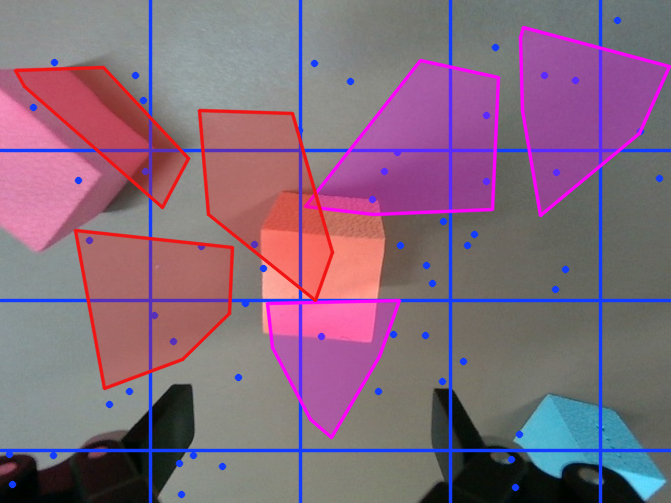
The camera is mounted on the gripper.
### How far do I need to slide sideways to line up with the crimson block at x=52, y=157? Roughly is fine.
left by 5 inches

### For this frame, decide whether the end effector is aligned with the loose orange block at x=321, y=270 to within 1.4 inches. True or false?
false

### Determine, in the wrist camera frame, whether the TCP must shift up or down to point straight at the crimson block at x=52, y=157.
up

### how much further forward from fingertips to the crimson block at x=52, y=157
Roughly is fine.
1 inch

